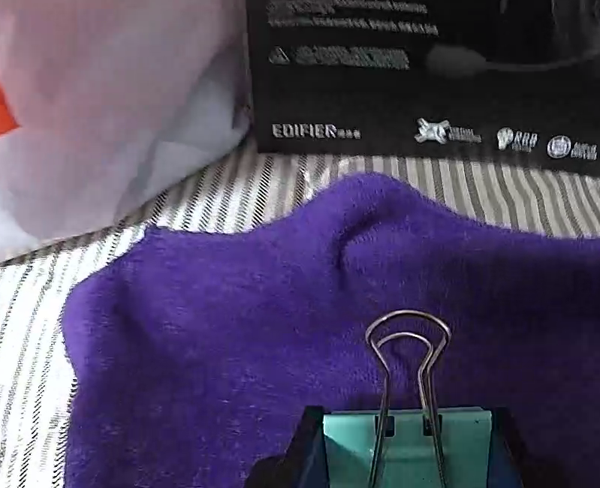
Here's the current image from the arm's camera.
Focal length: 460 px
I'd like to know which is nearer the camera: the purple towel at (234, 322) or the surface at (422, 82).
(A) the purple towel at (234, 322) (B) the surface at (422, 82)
(A) the purple towel at (234, 322)
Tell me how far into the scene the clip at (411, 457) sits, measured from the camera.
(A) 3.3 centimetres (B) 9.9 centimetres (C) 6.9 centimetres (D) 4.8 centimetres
(B) 9.9 centimetres
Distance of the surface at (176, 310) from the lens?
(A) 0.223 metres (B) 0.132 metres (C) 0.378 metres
(B) 0.132 metres
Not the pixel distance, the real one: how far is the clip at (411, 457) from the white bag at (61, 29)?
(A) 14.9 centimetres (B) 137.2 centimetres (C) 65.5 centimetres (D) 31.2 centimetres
(A) 14.9 centimetres
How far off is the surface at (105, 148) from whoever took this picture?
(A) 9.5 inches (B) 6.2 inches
(B) 6.2 inches
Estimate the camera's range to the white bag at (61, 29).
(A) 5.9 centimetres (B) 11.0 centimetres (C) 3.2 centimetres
(B) 11.0 centimetres
